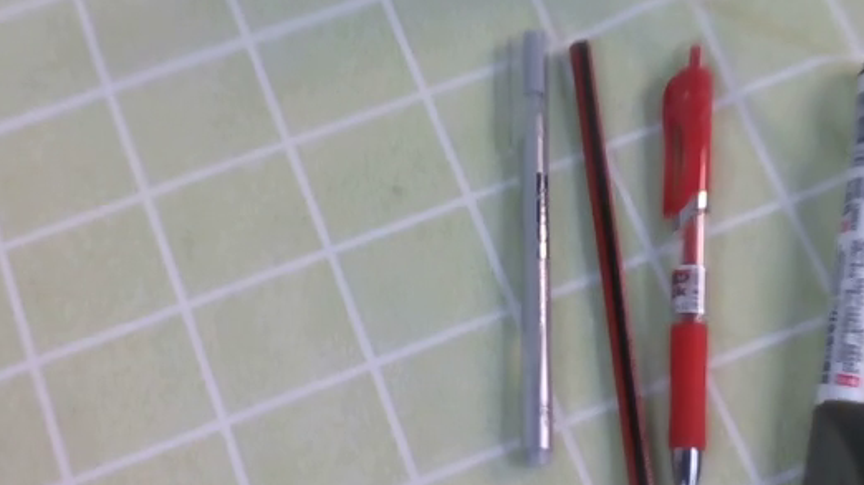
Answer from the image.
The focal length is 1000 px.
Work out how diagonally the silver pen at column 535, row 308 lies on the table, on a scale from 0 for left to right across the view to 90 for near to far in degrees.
Approximately 89°.
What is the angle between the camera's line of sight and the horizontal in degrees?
Approximately 74°.
